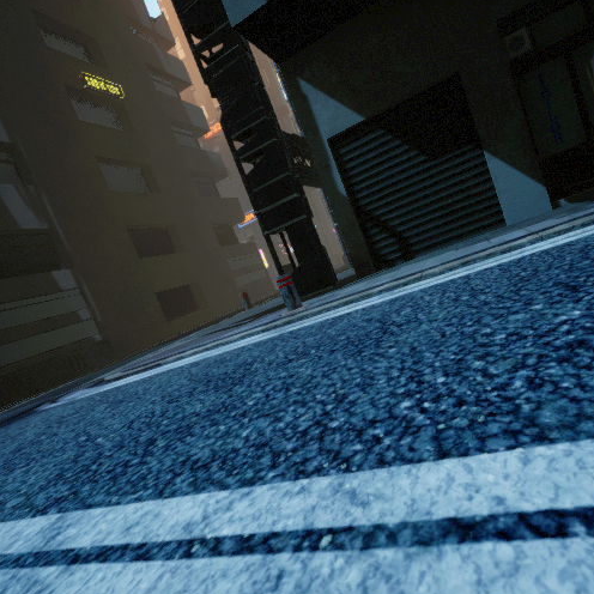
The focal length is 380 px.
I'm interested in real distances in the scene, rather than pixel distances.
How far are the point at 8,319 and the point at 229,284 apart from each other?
1106cm

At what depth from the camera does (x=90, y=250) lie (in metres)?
15.0

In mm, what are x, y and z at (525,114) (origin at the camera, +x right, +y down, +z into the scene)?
(3600, -2855, 5872)

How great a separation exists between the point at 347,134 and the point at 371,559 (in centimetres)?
700

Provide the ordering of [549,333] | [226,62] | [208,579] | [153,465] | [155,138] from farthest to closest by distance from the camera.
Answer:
[155,138] > [226,62] > [153,465] > [549,333] > [208,579]

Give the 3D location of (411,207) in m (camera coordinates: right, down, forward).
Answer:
(2.02, -1.54, 6.60)

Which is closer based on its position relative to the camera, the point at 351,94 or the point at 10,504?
the point at 10,504

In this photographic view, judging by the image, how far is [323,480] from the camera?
999 mm

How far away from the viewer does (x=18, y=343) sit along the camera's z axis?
12.0 meters

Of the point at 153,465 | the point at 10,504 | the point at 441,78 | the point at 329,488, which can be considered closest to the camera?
the point at 329,488

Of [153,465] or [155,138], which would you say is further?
[155,138]

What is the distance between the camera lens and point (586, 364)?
1.03 meters

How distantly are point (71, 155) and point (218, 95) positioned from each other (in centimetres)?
1106

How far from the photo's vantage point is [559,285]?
73.9 inches

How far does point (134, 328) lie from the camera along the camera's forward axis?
1556 centimetres

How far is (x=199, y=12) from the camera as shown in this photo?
7.27 m

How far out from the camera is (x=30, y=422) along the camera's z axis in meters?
5.11

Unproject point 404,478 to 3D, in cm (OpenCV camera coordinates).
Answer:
(25, 43, 87)

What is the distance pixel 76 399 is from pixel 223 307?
593 inches

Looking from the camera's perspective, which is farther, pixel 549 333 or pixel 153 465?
pixel 153 465

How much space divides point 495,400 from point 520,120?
614cm

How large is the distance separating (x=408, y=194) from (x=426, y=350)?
5439 mm

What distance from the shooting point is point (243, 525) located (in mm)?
952
